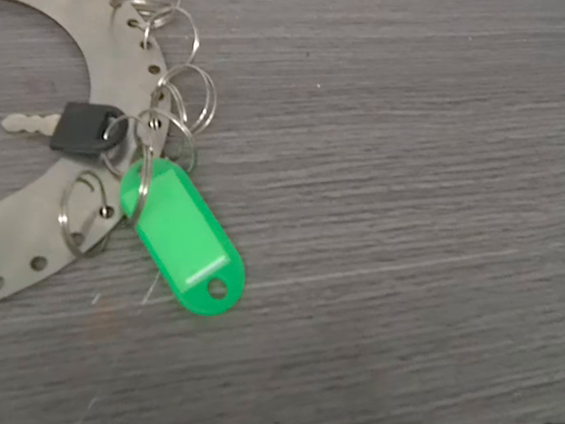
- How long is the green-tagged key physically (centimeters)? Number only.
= 4.1
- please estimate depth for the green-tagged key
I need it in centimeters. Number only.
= 15.6
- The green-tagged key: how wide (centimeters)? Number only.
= 2.0
